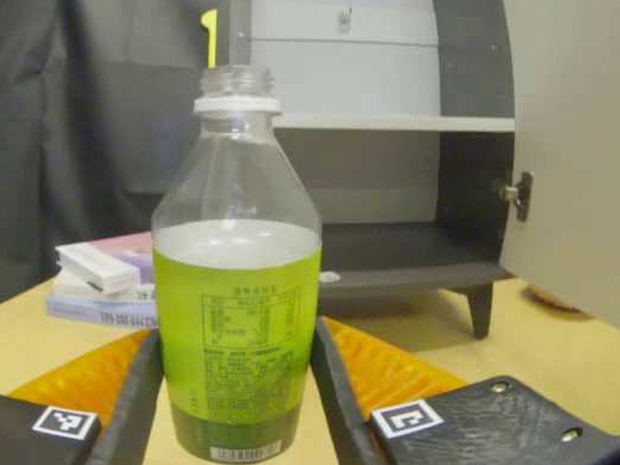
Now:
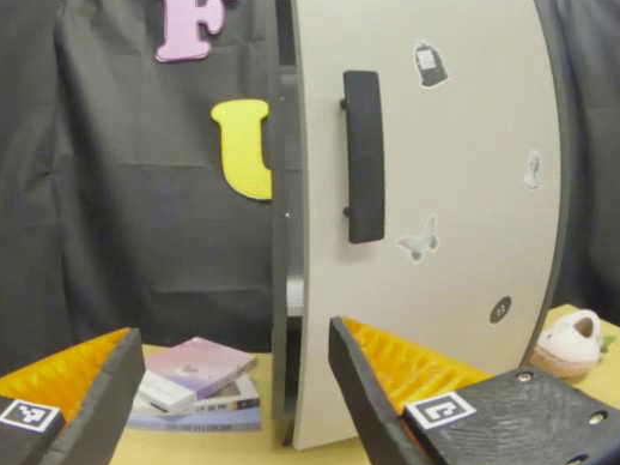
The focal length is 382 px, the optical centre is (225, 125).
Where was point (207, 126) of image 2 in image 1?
[196, 32]
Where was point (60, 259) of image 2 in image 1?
[42, 159]
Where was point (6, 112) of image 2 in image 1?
[7, 13]
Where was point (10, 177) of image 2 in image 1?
[2, 72]
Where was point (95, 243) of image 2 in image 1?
[77, 143]
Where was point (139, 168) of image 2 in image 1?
[127, 66]
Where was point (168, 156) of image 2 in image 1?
[156, 57]
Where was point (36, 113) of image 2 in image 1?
[35, 19]
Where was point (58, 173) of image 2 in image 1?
[49, 72]
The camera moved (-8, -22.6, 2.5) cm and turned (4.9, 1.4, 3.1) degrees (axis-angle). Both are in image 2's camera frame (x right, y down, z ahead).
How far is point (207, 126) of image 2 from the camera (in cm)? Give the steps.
Same point in image 1: (196, 32)
Lens distortion: too large to triangulate
Depth ≈ 113.7 cm
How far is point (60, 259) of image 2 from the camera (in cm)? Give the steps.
Same point in image 1: (42, 159)
Lens distortion: too large to triangulate
Depth ≈ 104.6 cm
